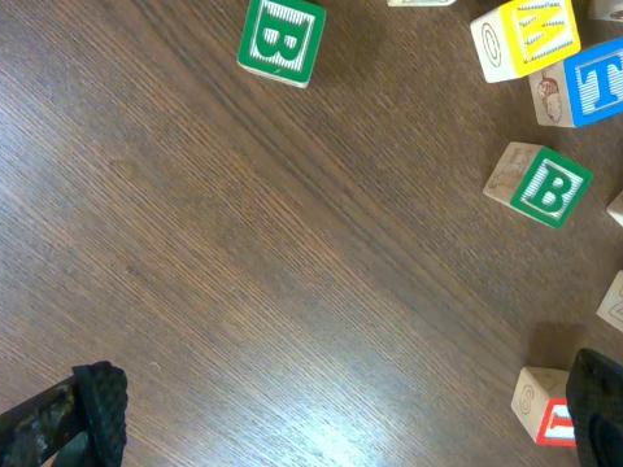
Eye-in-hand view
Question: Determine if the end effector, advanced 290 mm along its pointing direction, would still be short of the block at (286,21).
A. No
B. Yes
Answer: A.

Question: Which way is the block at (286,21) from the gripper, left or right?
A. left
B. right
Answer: A.

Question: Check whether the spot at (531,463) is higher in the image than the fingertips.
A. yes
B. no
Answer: B.

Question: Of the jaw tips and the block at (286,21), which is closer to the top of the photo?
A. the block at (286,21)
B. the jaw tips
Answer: A.

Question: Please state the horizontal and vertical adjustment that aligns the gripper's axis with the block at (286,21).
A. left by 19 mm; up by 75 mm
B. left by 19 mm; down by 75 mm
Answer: A.

